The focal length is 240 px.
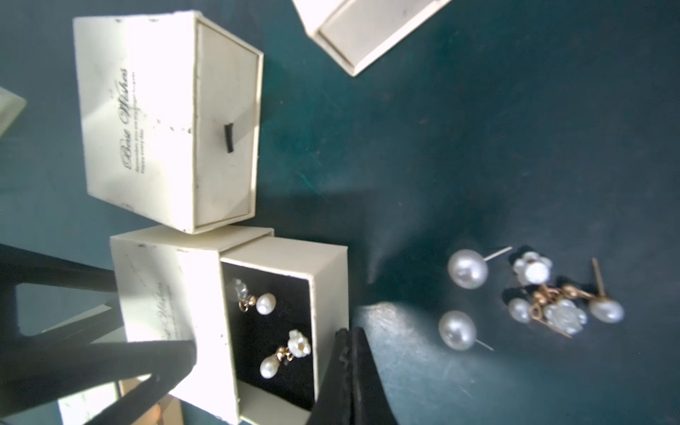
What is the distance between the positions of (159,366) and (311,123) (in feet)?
0.40

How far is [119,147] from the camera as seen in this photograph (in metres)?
0.11

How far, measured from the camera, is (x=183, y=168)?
0.328 ft

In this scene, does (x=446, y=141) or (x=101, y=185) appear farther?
(x=101, y=185)

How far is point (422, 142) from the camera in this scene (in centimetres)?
9.9

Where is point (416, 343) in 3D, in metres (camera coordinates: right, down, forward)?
(0.035, 0.058, 0.110)

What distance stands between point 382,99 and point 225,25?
0.308 feet

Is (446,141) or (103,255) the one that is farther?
(103,255)

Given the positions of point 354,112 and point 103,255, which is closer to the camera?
point 354,112

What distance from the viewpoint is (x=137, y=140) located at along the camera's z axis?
10.8 cm

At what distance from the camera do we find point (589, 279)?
85mm

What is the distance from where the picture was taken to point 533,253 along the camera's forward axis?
0.291 ft

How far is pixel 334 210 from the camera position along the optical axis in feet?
0.38

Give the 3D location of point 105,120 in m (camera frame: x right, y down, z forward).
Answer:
(-0.113, -0.040, 0.114)

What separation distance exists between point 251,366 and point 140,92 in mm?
140

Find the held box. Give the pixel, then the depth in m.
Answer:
(147, 111), 0.103 m

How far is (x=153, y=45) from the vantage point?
0.313 ft

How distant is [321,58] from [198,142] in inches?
2.52
